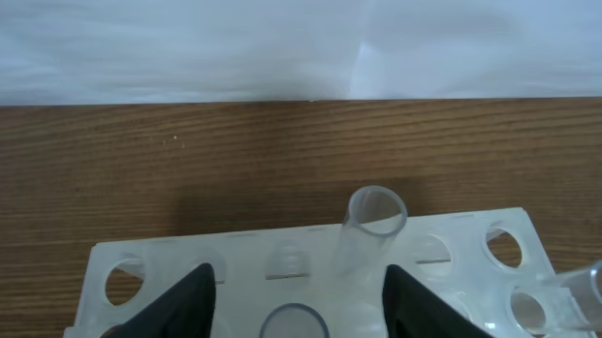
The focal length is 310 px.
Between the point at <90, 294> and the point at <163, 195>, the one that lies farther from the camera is the point at <163, 195>.
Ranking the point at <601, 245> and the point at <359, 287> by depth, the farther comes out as the point at <601, 245>.
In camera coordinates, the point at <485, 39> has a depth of 23 cm.
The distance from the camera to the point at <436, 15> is 21 cm.
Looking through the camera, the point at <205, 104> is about 28 cm away.
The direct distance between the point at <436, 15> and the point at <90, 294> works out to 25 cm.
